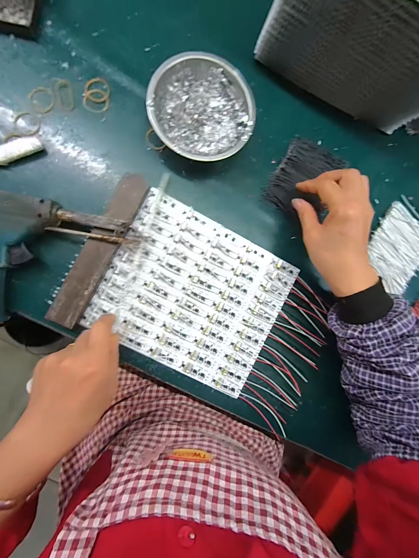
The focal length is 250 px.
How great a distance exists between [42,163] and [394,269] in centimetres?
50.0

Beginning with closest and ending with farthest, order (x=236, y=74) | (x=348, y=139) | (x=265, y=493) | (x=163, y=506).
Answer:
(x=163, y=506) → (x=265, y=493) → (x=236, y=74) → (x=348, y=139)

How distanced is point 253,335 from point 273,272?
3.58 inches

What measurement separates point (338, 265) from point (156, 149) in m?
0.267

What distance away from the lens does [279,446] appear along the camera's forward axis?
0.470 meters

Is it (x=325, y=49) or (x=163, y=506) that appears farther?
(x=325, y=49)

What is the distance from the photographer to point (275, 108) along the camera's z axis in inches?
14.01

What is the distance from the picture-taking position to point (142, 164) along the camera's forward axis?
1.061 ft

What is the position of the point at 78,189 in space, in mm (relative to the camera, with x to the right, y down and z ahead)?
(-168, -114, 313)

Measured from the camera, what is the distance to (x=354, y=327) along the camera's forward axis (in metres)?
0.279

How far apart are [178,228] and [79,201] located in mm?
129

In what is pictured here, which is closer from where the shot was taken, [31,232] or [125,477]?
[125,477]

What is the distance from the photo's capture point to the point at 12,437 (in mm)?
223

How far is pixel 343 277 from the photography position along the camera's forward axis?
0.274 m

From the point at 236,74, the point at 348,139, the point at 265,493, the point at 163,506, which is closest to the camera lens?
the point at 163,506

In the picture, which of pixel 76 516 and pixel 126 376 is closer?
pixel 76 516

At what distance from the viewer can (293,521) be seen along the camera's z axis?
0.200 metres

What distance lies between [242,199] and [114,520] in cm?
35.6

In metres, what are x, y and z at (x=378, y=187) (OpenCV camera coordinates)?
(0.257, -0.139, 0.382)

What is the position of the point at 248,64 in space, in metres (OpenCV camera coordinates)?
(0.054, -0.301, 0.348)

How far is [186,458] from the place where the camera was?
9.36 inches

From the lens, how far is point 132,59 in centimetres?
31.9

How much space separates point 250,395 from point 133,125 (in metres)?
0.388
